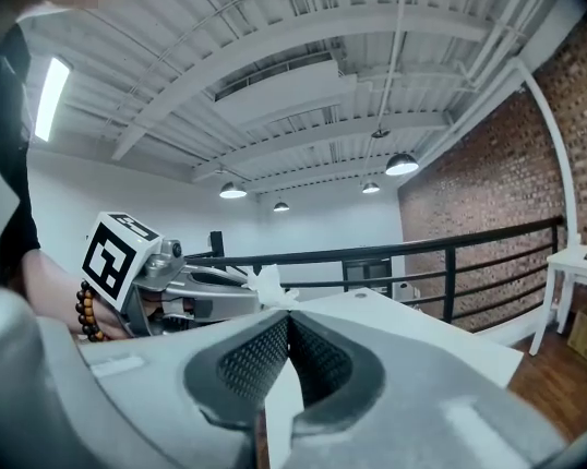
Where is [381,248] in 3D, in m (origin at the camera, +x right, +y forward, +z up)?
(0.563, 0.989, -0.090)

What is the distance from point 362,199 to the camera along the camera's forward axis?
547.0 cm

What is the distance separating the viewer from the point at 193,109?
1.76m

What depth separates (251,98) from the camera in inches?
58.09

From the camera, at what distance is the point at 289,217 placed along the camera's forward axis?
6097 mm

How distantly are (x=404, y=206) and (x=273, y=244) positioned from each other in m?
4.89

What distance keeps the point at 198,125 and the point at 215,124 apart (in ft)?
0.94

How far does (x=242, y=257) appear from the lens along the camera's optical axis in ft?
4.23

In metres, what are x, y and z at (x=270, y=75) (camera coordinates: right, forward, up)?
(-0.231, 1.253, 1.592)

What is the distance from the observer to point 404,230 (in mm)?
5206

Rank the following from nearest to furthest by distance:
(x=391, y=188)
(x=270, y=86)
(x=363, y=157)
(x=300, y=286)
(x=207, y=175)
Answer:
(x=300, y=286) < (x=270, y=86) < (x=207, y=175) < (x=363, y=157) < (x=391, y=188)

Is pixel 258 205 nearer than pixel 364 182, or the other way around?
pixel 364 182

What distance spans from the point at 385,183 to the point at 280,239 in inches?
170.29

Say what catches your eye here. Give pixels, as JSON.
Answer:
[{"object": "tissue", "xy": [271, 281]}]

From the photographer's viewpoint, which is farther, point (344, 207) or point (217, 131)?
point (344, 207)

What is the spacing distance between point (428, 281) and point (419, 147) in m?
3.58

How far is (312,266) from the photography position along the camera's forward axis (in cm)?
590.4

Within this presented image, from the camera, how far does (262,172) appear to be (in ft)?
15.02
